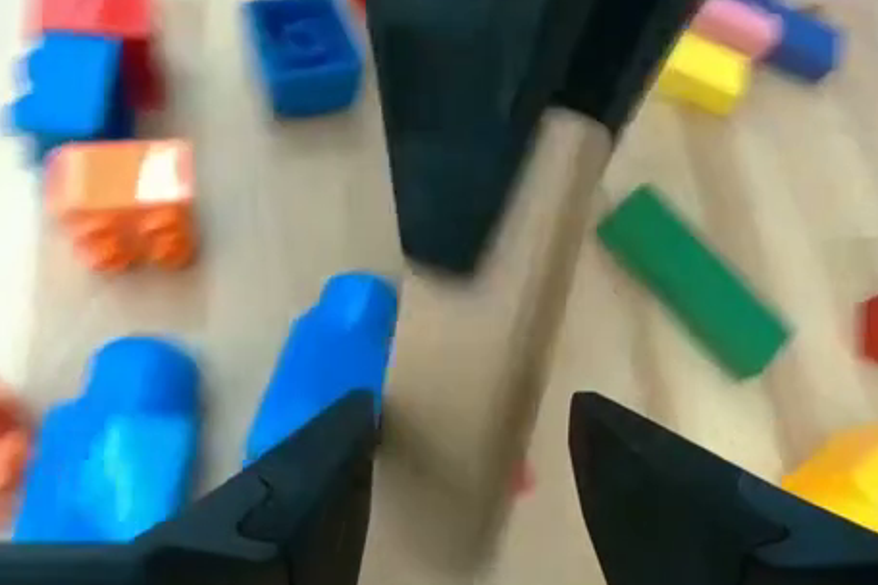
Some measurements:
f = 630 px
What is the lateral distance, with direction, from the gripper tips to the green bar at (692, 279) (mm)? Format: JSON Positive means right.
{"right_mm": 84}

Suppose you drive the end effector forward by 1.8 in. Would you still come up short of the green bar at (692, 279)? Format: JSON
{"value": true}

